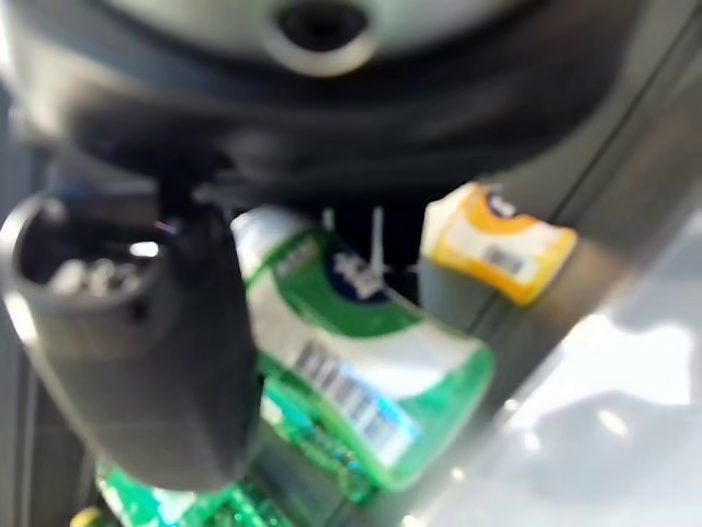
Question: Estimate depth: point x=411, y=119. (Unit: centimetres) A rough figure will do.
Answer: 5 cm

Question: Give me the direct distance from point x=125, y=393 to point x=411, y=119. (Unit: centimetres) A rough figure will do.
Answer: 6 cm

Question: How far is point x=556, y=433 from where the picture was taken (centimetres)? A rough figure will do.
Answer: 6 cm

